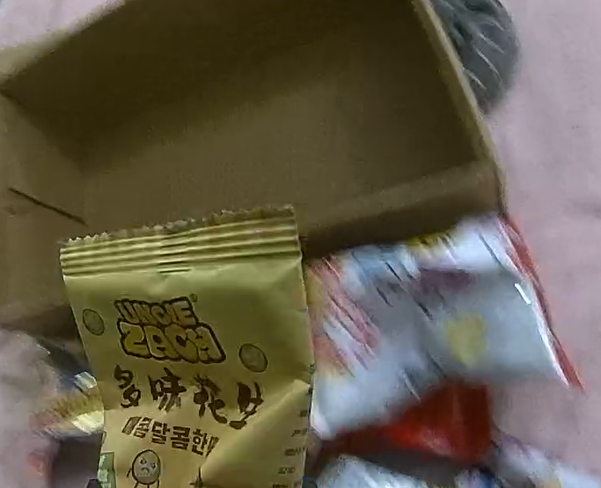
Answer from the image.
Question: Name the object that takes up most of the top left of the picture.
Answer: An open cardboard box

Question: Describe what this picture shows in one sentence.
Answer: A yellow Uncle Zbon-style snack packet is in front of an open cardboard box, with other shiny red and white packets lying around on a pinkish surface.

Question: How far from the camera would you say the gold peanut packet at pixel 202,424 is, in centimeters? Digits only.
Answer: 9.1

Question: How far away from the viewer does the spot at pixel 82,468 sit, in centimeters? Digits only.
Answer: 25.2

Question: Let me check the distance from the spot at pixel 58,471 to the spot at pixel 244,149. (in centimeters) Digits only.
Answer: 23.2

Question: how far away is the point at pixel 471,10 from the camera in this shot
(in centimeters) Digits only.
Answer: 33.7

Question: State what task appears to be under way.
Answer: Snack packets seem to be being moved into or out of a box.

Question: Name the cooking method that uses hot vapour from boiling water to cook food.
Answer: Steaming

